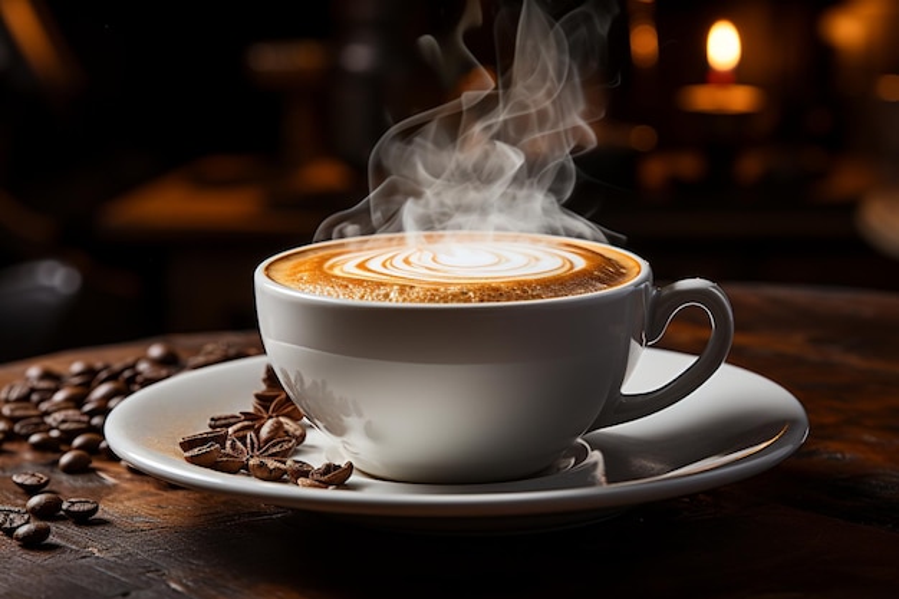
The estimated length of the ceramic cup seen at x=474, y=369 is 10.0 cm.
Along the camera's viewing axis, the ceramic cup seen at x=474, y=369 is 43.6 cm out.
